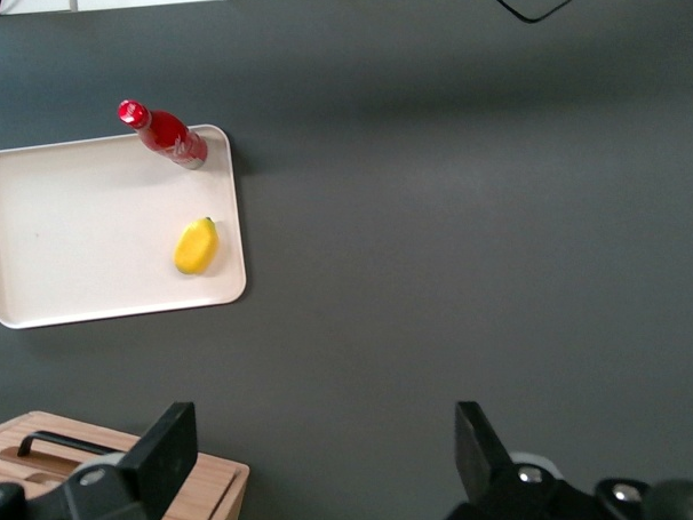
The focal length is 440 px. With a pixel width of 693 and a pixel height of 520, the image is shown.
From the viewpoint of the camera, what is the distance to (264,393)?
655mm

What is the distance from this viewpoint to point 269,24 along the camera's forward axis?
26.29 inches

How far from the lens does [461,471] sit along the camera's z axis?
131 millimetres

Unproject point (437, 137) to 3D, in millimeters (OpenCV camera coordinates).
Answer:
(138, -185, 666)

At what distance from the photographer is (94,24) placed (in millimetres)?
663

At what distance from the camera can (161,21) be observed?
0.665 meters

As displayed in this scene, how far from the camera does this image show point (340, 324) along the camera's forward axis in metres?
0.659

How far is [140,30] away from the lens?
0.664 m

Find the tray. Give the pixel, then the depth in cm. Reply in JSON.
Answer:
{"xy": [80, 237], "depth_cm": 65.3}

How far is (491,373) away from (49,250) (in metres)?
0.684

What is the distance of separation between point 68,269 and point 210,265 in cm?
21.3

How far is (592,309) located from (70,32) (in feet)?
2.946

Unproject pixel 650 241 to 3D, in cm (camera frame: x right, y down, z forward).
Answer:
(46.6, -2.8, 66.8)

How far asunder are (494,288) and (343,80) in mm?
389

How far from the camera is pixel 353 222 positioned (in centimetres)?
66.2
